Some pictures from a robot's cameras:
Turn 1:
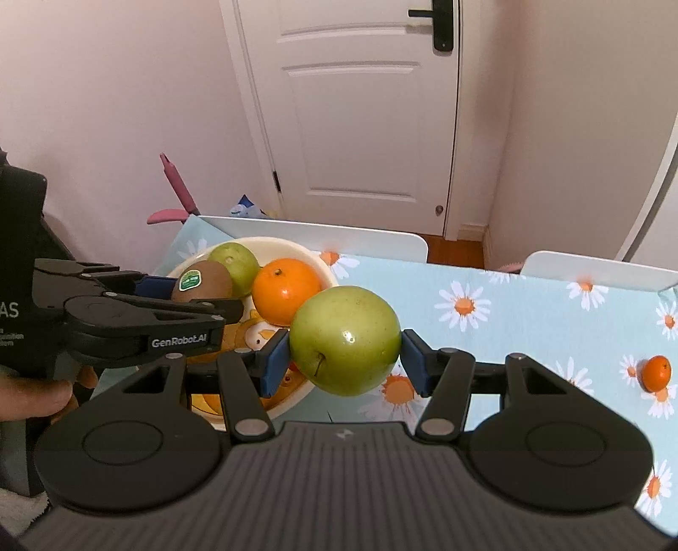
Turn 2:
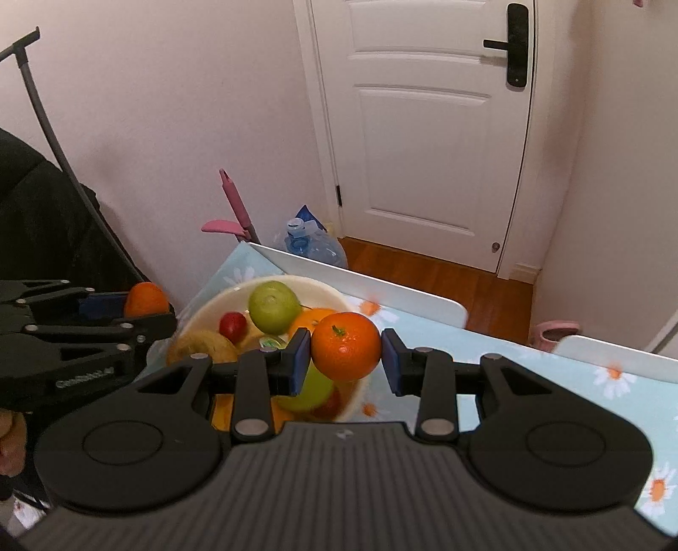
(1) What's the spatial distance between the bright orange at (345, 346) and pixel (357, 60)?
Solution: about 113.7 centimeters
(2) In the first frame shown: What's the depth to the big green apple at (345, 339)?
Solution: about 12.0 centimeters
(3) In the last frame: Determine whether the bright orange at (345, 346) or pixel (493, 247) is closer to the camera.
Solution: the bright orange at (345, 346)
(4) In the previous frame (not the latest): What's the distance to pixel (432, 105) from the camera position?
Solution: about 99.1 centimeters
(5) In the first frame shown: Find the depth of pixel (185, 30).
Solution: about 71.9 centimeters
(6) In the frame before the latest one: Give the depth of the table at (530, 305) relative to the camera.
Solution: about 27.2 centimeters
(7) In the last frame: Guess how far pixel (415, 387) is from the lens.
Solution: about 9.6 centimeters
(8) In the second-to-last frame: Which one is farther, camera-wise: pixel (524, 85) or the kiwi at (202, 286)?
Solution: pixel (524, 85)
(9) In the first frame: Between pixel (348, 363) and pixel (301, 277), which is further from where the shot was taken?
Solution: pixel (301, 277)
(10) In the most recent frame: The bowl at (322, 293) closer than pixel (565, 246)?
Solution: yep
